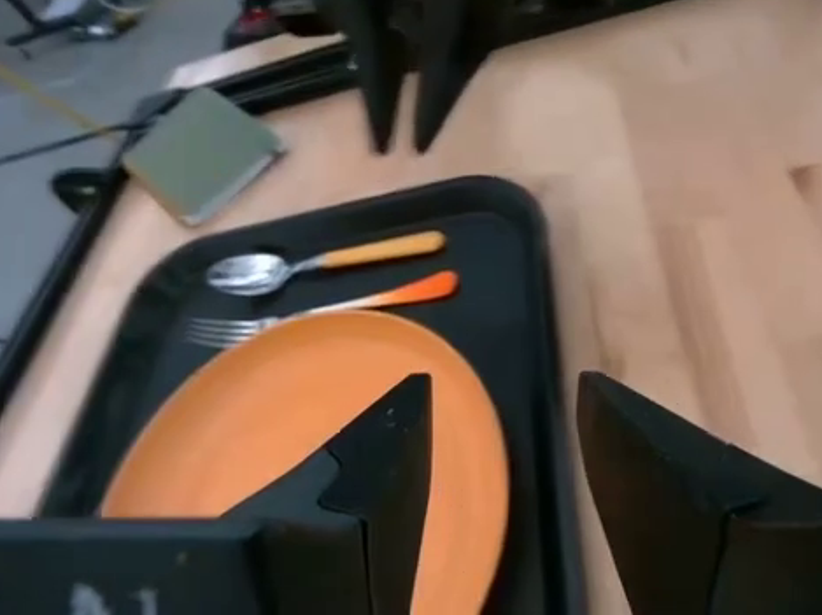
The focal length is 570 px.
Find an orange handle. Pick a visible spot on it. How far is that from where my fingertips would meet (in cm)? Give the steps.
Where the fingertips would meet: at (509, 404), depth ~ 11.0 cm
Orange handle: at (419, 244), depth ~ 42.1 cm
Ahead = object depth - fingertip depth = 42.1 - 11.0 = 31.1 cm
Right of the fingertips ~ -3.8 cm
Down from the fingertips ~ -6.4 cm
Straight-line distance = sqrt(ahead**2 + right**2 + down**2) = sqrt(31.1**2 + (-3.8)**2 + (-6.4)**2) = 32.0 cm
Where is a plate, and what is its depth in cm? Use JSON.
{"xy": [279, 393], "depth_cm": 37.8}
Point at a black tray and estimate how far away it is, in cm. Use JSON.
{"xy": [493, 319], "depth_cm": 37.0}
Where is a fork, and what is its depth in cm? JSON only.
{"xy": [219, 333], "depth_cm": 44.2}
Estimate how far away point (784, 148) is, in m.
0.38
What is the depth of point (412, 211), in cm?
44.2
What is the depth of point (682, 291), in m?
0.34
